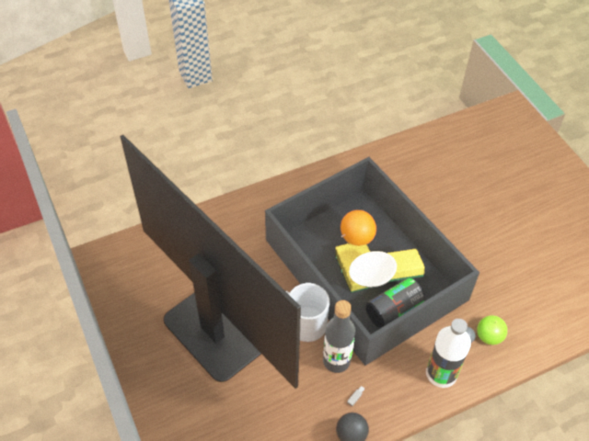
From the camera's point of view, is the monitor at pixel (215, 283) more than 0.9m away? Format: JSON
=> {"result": true}
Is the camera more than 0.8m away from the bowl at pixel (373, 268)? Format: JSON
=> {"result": true}
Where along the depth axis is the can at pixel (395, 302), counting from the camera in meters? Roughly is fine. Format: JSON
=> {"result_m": 1.7}
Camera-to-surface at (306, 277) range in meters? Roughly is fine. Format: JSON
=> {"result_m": 1.8}
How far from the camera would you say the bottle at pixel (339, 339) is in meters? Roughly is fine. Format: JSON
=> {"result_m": 1.6}
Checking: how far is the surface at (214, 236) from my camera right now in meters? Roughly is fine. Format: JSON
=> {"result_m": 1.4}
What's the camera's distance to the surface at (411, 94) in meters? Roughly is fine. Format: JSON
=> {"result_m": 3.3}
